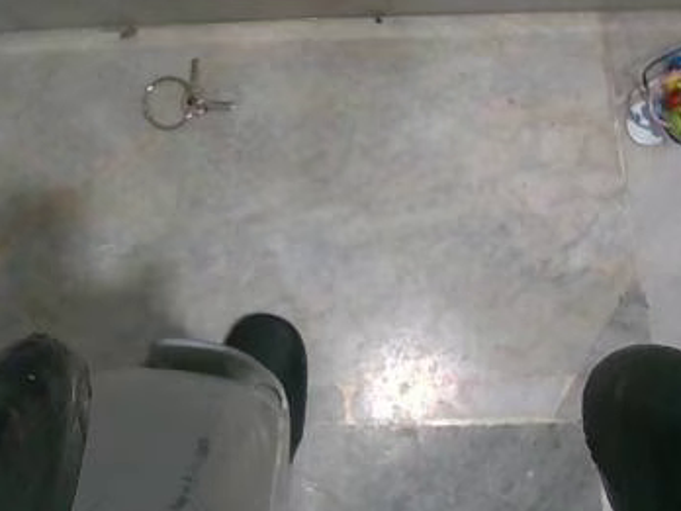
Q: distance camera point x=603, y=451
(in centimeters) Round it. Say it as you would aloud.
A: Ten centimetres
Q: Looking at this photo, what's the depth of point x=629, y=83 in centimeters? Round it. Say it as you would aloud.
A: Sixty-seven centimetres
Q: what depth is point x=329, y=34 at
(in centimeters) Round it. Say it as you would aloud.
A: Sixty-five centimetres
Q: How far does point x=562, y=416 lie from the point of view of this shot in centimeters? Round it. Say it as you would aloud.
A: Sixty-four centimetres
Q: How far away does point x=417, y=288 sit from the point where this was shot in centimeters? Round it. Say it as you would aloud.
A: Sixty-four centimetres
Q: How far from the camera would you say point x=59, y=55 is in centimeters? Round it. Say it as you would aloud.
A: Sixty-three centimetres
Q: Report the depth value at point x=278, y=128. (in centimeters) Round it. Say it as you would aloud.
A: Sixty-four centimetres
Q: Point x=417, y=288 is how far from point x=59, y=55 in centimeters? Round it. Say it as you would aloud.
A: Thirty-four centimetres
